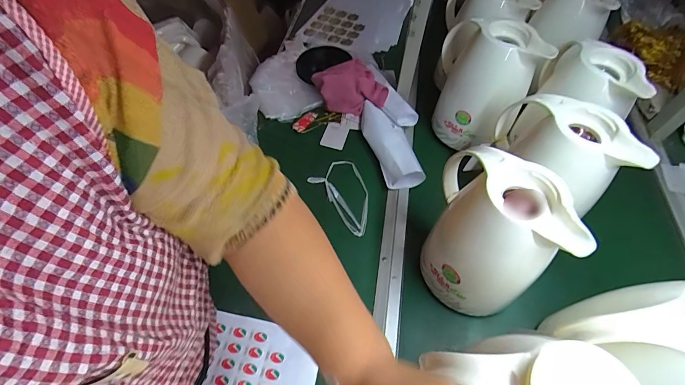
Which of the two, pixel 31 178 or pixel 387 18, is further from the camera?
pixel 387 18

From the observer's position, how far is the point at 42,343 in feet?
0.556

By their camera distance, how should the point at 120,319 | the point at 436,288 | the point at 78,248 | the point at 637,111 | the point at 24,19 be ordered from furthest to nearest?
1. the point at 637,111
2. the point at 436,288
3. the point at 120,319
4. the point at 78,248
5. the point at 24,19

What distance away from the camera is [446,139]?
0.741m

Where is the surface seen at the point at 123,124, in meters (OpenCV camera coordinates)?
(-0.133, -0.041, 0.210)

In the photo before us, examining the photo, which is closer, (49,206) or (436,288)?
(49,206)

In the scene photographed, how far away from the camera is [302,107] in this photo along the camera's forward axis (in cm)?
78.7

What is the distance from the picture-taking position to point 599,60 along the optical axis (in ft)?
1.917

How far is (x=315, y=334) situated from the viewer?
283 millimetres

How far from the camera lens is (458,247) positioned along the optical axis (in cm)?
48.3

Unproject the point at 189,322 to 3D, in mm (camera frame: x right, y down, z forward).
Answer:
(-142, 121, 322)

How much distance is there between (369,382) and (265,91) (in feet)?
2.284

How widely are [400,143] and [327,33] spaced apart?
46.4 cm

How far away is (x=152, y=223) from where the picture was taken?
27.6 centimetres

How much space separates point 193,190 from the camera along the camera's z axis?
10.23 inches

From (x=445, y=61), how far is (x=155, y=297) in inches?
27.88

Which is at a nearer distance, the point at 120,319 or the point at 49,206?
the point at 49,206

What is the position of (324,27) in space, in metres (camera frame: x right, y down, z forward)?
(-0.051, -0.466, 0.981)

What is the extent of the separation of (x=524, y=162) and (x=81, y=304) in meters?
0.459

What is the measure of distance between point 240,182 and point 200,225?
0.167 ft

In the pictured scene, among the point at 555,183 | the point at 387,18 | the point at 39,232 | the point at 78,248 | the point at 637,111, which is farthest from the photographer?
the point at 387,18

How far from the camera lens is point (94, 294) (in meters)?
0.219

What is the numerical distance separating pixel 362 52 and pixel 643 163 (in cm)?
65.1
